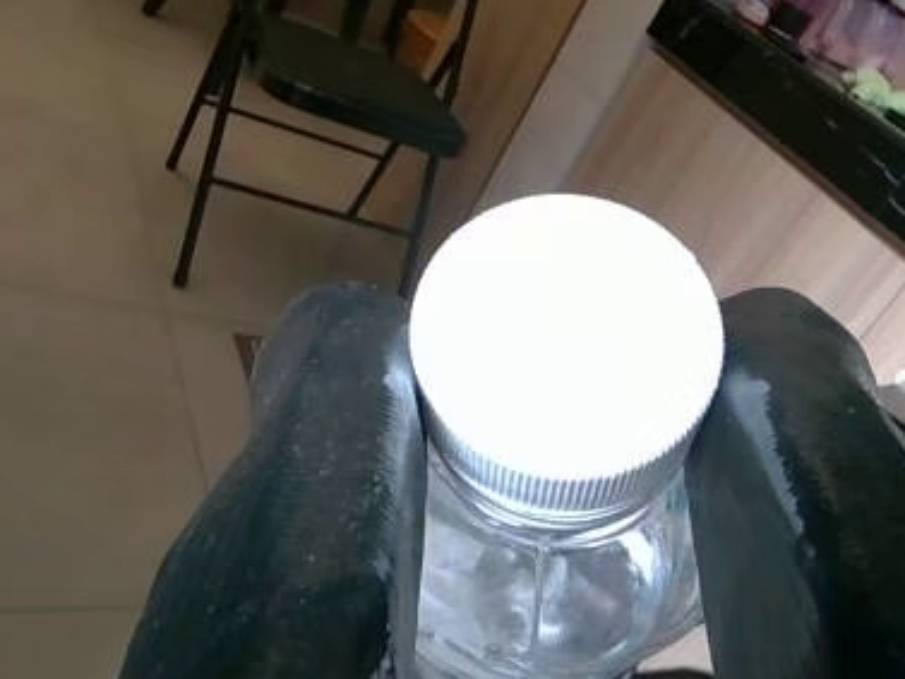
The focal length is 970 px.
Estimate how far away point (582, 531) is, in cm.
9.1
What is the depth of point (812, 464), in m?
0.070
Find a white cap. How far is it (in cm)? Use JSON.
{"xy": [565, 332], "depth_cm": 8.7}
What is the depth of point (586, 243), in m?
0.092
